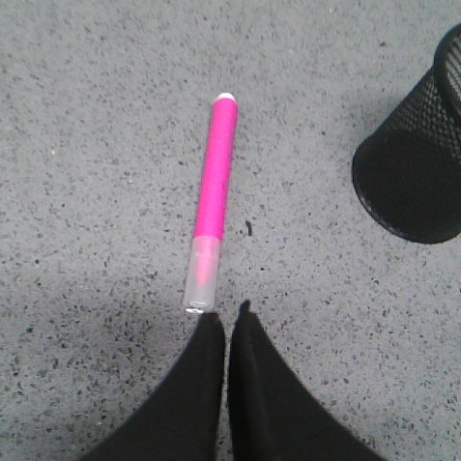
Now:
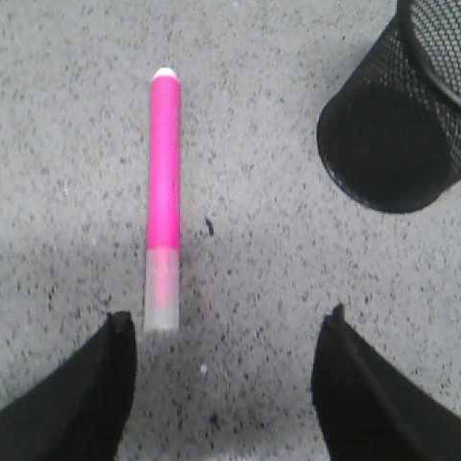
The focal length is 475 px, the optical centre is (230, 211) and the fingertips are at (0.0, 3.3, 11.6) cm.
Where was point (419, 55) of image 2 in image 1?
[452, 93]
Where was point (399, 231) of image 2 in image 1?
[420, 258]
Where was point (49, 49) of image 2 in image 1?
[131, 67]
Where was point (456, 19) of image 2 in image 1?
out of view
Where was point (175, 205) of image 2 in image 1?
[222, 204]
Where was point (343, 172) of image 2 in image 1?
[373, 200]
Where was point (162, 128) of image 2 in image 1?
[219, 140]
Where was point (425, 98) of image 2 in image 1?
[452, 144]
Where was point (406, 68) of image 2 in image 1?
[437, 111]
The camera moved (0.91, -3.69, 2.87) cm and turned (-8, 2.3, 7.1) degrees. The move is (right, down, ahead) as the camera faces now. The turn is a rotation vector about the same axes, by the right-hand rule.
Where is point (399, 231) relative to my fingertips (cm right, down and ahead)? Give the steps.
Match in image 1: (420, 258)
Lens distortion: small
With the camera's turn undone = (420, 258) rotated by (8, -2.3, -7.1) degrees = (398, 169)
Shift in y = 169 − 231 = -62 px
Pixels from centre = 169 − 211 = -42 px
Depth = (focal length × move down − pixels from centre × move ahead) / shift = (475 × (-3.69) − (-42) × 2.87) / (-62) = (-1752.75 − (-120.54)) / (-62) = -1632.21 / (-62) = 26.3 cm
Right of the camera = (x − centre x) × depth / focal length = (399 − 230) × 26.3 / 475 = 9.4 cm
Down from the camera = (y − centre y) × depth / focal length = (231 − 211) × 26.3 / 475 = 1.1 cm
From the fingertips = (right, down, depth) − fingertips = (9.4, 1.1, 26.3) − (0.0, 3.3, 11.6) = (9.4, -2.2, 14.7) cm
If I closed now, would that point be between the fingertips? no
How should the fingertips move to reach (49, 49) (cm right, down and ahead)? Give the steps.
Match in image 1: (131, 67)
Lens distortion: small
With the camera's turn undone = (131, 67) rotated by (8, -2.3, -7.1) degrees = (83, 5)
Shift in y = 5 − 49 = -44 px
Pixels from centre = 5 − 211 = -206 px
Depth = (focal length × move down − pixels from centre × move ahead) / shift = (475 × (-3.69) − (-206) × 2.87) / (-44) = (-1752.75 − (-591.22)) / (-44) = -1161.53 / (-44) = 26.4 cm
Right of the camera ≈ -9.9 cm
Down from the camera ≈ -8.9 cm
From the fingertips = (right, down, depth) − fingertips = (-9.9, -8.9, 26.4) − (0.0, 3.3, 11.6) = (-9.9, -12.2, 14.8) cm
If I closed now, would that point be between the fingertips? no
